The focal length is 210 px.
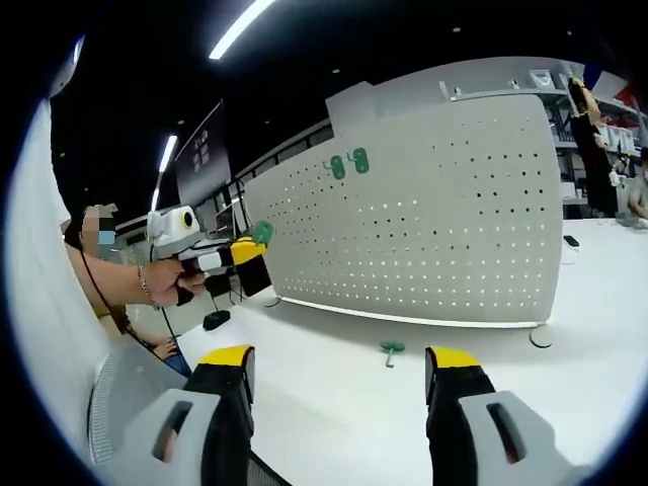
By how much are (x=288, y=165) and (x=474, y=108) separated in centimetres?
38.7

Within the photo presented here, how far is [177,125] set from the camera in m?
2.013

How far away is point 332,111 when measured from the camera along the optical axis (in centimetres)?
269.0

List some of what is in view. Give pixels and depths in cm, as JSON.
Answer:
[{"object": "counter", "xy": [334, 404], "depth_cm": 24.5}, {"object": "spare hook", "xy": [390, 350], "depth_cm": 32.2}]

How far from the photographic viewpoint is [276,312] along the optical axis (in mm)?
571

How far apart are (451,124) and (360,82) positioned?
3.024 m

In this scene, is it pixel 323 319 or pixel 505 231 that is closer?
pixel 505 231

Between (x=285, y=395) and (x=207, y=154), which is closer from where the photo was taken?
(x=285, y=395)

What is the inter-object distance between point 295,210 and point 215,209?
4.722 m

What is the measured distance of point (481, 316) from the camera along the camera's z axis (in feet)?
0.980

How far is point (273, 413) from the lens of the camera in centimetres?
23.7

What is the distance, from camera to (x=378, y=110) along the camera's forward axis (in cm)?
243.5

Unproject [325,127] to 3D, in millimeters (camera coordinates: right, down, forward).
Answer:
(-194, -2226, 3455)

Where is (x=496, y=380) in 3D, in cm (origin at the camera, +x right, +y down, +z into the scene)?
(21.9, 17.9, 18.8)

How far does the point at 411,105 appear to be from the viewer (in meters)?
2.214

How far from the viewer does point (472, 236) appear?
0.277 meters

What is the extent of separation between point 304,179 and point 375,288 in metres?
0.268

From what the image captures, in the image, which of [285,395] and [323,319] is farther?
[323,319]
